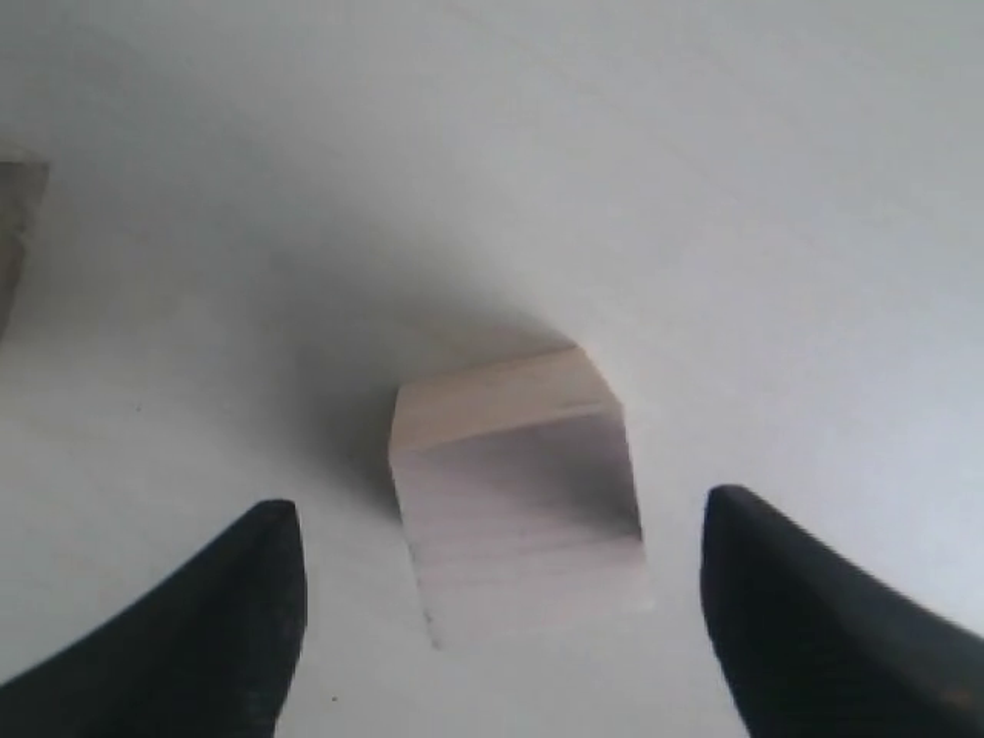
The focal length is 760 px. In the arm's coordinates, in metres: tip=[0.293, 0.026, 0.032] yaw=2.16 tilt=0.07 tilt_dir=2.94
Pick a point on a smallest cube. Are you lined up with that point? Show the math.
Smallest cube: pixel (515, 498)
Spot straight below the gripper: (496, 527)
Gap right in the picture ≈ 0.003 m
Gap up in the picture ≈ 0.005 m
Picture right, in the arm's axes = (cos(yaw), sin(yaw)) = (cos(2.16), sin(2.16)) = (-0.556, 0.831)
Picture up, in the arm's axes = (-sin(yaw), cos(yaw)) = (-0.831, -0.556)
Move = gap right × picture right + gap up × picture up = 0.003 × (-0.556, 0.831) + 0.005 × (-0.831, -0.556) = (-0.006, 0.000) m
Goal = tip + move = (0.293, 0.026) + (-0.006, 0.000) = (0.287, 0.026) m
Length of the move = √((-0.006)² + 0.000²) = 0.006 m
Lined up (within 0.02 m)? 0.006 < 0.02, so yes
